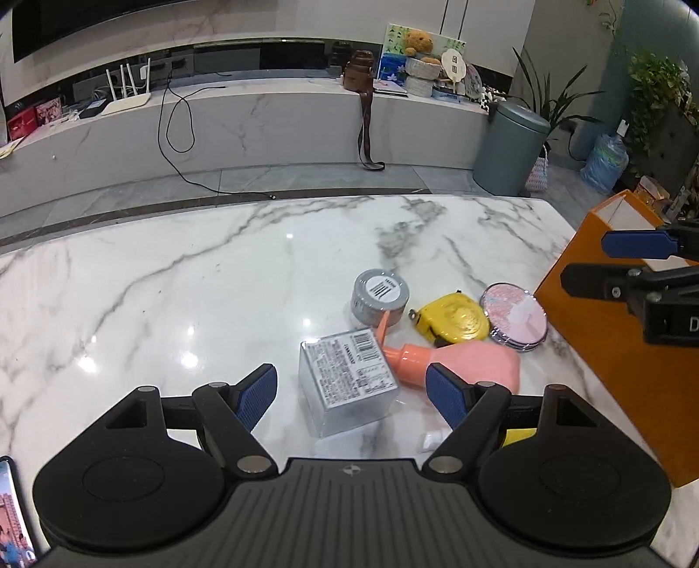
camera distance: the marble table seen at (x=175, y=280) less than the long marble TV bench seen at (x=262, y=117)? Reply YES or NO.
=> YES
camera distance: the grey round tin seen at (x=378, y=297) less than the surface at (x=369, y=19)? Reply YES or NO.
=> YES
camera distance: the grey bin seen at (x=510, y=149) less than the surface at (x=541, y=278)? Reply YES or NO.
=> NO
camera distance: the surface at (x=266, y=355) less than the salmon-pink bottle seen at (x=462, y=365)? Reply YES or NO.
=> NO
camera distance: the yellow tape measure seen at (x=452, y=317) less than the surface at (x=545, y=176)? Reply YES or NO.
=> YES
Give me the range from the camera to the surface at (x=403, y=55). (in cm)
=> Looks like 110.3 cm.
